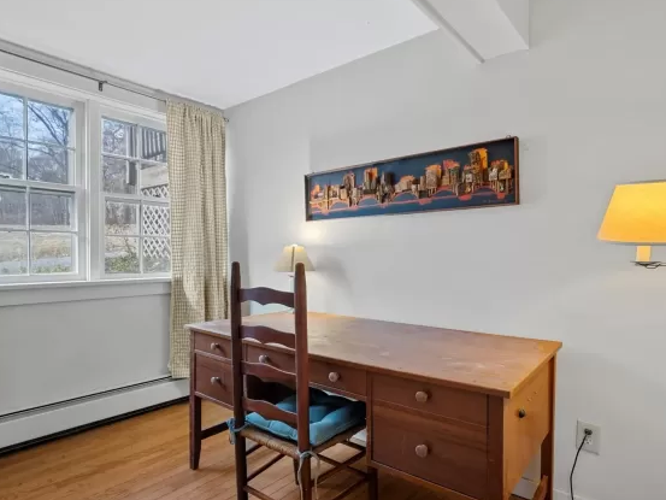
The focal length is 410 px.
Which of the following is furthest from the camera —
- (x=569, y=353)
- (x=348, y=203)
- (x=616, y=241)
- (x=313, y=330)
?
(x=348, y=203)

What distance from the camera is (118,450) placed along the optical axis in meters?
2.42

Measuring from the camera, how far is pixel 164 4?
78.6 inches

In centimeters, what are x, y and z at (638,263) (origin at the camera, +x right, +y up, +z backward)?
(111, -5, -145)

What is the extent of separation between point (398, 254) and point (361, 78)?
3.59ft

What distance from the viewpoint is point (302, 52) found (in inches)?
96.5

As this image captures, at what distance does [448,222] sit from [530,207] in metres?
0.40

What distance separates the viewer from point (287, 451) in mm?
1520

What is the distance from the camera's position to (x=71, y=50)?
98.0 inches

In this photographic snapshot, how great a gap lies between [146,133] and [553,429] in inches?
127

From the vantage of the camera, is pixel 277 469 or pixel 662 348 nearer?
pixel 662 348

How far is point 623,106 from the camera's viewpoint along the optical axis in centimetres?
163

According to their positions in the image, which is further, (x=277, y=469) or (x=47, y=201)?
(x=47, y=201)

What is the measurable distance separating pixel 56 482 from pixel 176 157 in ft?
6.86

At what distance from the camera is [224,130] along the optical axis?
3405 millimetres

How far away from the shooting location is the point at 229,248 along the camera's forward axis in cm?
344

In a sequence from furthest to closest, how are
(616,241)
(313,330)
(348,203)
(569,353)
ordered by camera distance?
(348,203) > (313,330) > (569,353) > (616,241)

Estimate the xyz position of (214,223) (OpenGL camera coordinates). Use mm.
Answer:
(-928, 209, -3272)

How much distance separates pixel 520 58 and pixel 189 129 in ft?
7.62

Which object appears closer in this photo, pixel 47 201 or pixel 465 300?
pixel 465 300

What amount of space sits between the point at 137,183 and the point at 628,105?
3031 mm

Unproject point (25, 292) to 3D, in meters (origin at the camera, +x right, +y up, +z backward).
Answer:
(-1.80, -0.25, -2.46)

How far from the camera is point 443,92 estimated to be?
6.99 ft
